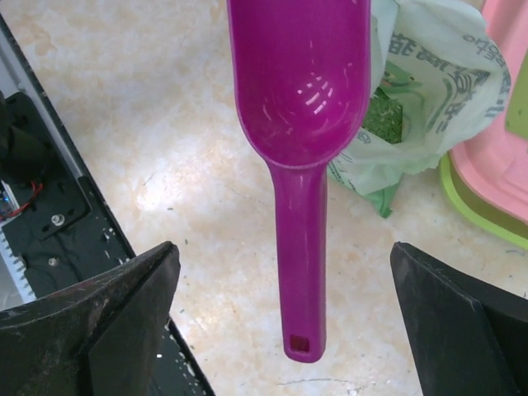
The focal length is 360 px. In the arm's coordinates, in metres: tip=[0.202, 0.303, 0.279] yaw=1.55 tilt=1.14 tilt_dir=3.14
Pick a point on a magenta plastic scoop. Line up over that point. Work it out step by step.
Magenta plastic scoop: pixel (324, 106)
Spot straight below the gripper: (288, 251)
Offset right in the image ≈ 0.016 m
Offset up in the image ≈ 0.054 m
Image right, in the arm's axes = (cos(yaw), sin(yaw)) = (cos(1.55), sin(1.55)) = (0.021, 1.000)
Image up, in the arm's axes = (-sin(yaw), cos(yaw)) = (-1.000, 0.021)
Move = offset right × image right + offset up × image up = 0.016 × (0.021, 1.000) + 0.054 × (-1.000, 0.021) = (-0.054, 0.017) m
Target = tip + move = (0.202, 0.303) + (-0.054, 0.017) = (0.148, 0.320) m
Length of the move = √((-0.054)² + 0.017²) = 0.057 m
Lined up already (within 0.02 m)? 0.057 ≥ 0.02, so no
